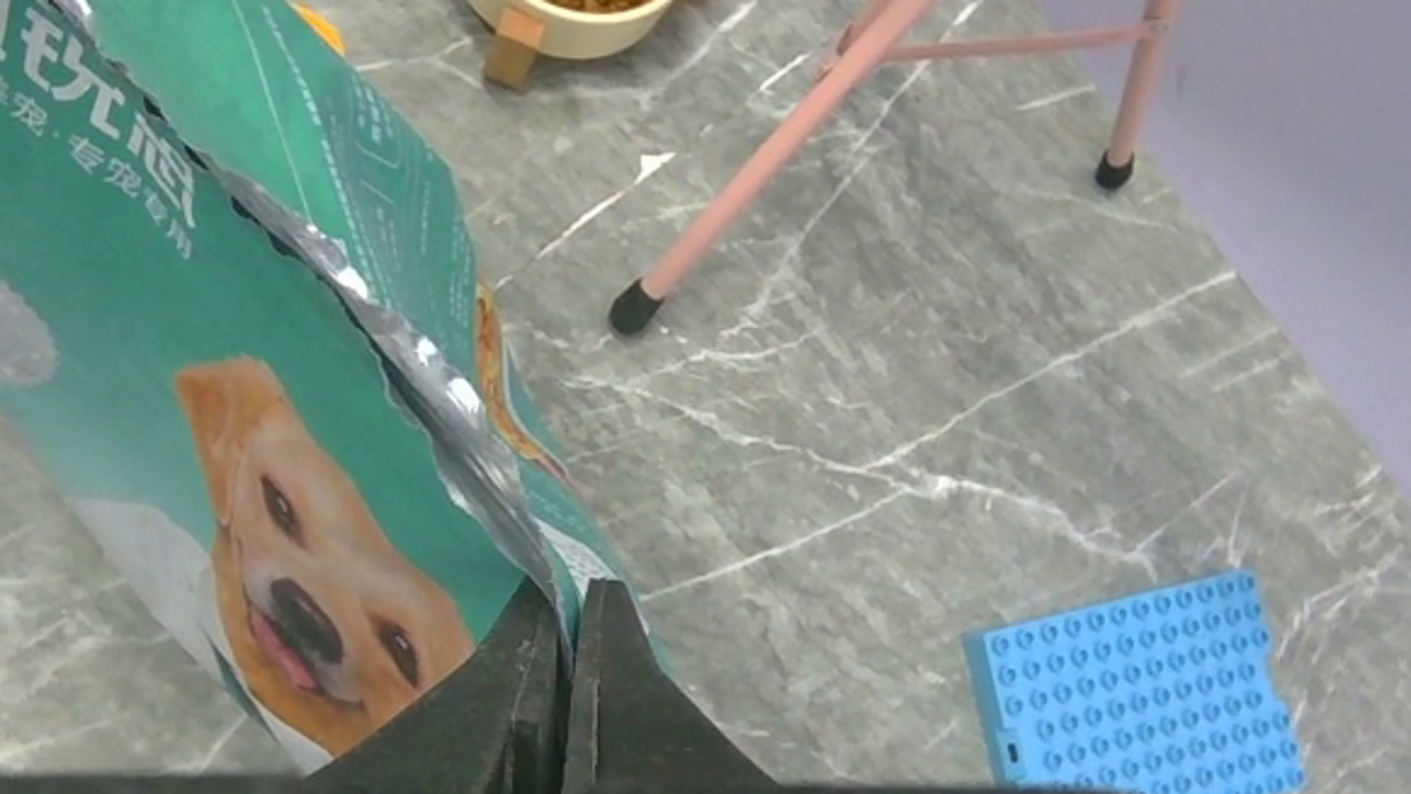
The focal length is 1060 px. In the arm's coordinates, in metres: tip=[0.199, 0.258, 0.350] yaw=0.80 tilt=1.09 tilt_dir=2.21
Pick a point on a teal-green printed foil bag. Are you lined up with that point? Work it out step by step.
Teal-green printed foil bag: pixel (239, 360)
Where the gripper would land if lowered straight down: (394, 648)
Error right in the image ≈ -0.051 m
Error up in the image ≈ 0.047 m
Image right, in the arm's axes = (cos(yaw), sin(yaw)) = (cos(0.80), sin(0.80)) = (0.697, 0.717)
Image up, in the arm's axes = (-sin(yaw), cos(yaw)) = (-0.717, 0.697)
Move = error right × image right + error up × image up = -0.051 × (0.697, 0.717) + 0.047 × (-0.717, 0.697) = (-0.069, -0.004) m
Goal = tip + move = (0.199, 0.258) + (-0.069, -0.004) = (0.130, 0.254) m
Length of the move = √((-0.069)² + (-0.004)²) = 0.069 m
Lined up (within 0.02 m)? 0.069 ≥ 0.02, so no
